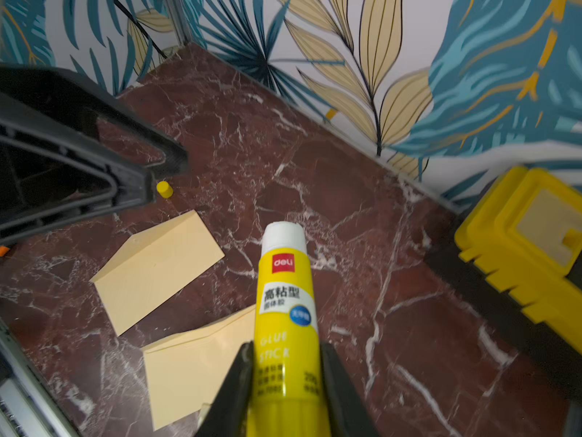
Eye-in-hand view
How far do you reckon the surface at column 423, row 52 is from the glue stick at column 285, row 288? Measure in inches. 18.6 inches
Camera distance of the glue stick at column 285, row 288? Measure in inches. 3.9 inches
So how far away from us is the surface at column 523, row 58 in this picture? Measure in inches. 13.5 inches
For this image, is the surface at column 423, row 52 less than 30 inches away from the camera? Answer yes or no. yes
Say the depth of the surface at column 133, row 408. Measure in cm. 39.0 centimeters
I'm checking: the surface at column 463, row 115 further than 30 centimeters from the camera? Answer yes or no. yes
